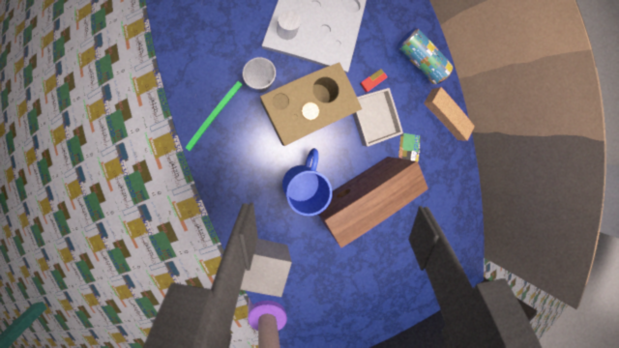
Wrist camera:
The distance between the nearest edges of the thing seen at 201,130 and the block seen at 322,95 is 1.9 inches.
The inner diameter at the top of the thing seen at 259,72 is 1.9 inches.
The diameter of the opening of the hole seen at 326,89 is 1.8 inches.
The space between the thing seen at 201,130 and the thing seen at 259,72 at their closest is 0.5 inches.
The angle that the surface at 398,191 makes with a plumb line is 90 deg.
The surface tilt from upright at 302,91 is 90 deg.
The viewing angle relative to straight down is 13 deg.
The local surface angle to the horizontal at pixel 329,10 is 0 deg.
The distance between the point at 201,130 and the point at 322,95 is 9.6 inches.
